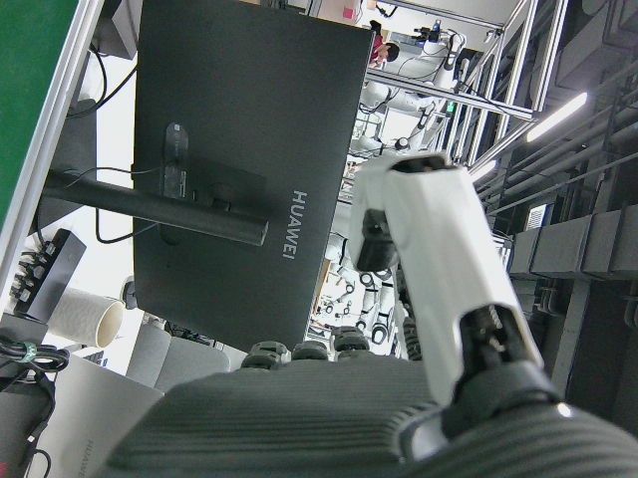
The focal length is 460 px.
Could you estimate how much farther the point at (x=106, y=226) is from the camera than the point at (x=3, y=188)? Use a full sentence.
The depth of the point at (x=106, y=226) exceeds that of the point at (x=3, y=188) by 64.9 centimeters.
